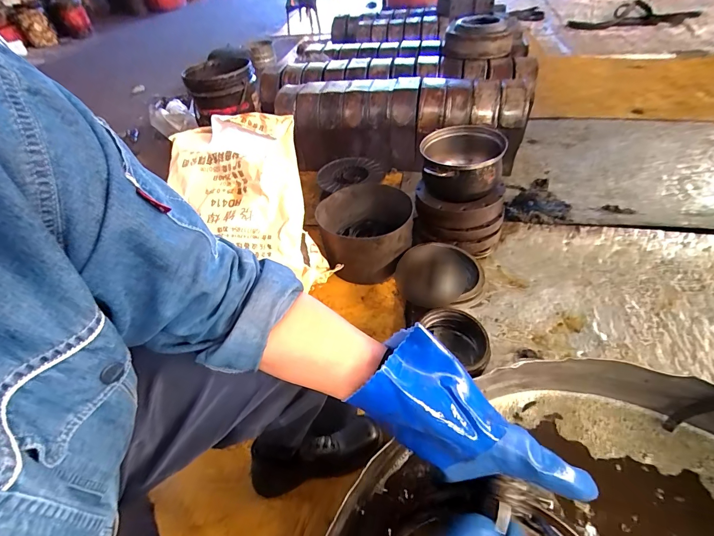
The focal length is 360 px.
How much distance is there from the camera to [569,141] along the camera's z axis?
152.0 centimetres

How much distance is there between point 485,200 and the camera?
0.940 m

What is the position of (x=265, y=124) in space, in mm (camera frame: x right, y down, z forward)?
(-241, -379, 957)

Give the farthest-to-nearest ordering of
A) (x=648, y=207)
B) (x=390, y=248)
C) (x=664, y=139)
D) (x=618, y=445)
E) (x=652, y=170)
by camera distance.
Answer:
(x=664, y=139) → (x=652, y=170) → (x=648, y=207) → (x=390, y=248) → (x=618, y=445)

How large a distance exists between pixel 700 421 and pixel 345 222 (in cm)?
85.5

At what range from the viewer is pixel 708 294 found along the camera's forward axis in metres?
0.927

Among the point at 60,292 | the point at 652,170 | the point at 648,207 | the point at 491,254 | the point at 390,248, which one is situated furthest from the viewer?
the point at 652,170

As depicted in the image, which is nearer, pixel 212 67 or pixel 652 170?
pixel 652 170

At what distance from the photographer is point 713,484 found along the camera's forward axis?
38.7 cm

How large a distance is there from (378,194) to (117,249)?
2.853 ft

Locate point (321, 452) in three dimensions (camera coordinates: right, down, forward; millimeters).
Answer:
(-64, 331, 648)

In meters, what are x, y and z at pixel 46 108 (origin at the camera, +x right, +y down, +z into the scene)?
(-0.169, -0.087, 0.197)

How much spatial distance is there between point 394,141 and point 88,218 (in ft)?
3.856

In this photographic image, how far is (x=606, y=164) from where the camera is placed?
138.2 cm

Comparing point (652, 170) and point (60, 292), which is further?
point (652, 170)

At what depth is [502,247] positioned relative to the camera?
1.018 meters

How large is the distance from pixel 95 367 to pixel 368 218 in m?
0.880

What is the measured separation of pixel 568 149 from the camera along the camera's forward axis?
1.489m

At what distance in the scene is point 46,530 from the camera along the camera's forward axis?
206 millimetres

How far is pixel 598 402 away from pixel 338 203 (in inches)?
31.30

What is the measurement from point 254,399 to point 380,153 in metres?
1.107

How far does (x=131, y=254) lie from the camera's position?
0.775ft

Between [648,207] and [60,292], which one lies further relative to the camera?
[648,207]
